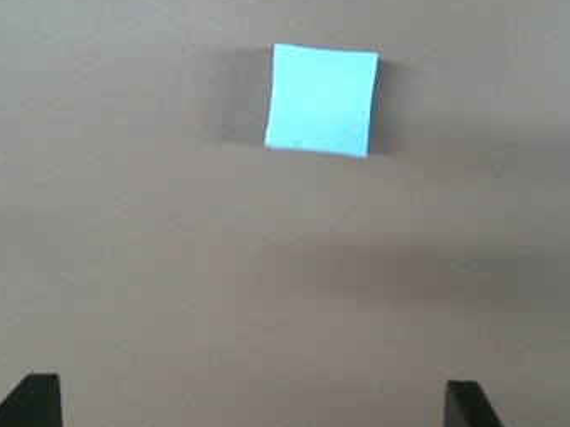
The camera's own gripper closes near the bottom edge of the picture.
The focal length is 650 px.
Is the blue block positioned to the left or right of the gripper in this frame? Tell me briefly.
right
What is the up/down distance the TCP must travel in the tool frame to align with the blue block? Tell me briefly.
Estimate: 9.0 centimeters up.
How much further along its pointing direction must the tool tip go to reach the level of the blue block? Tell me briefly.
21.6 centimeters more.
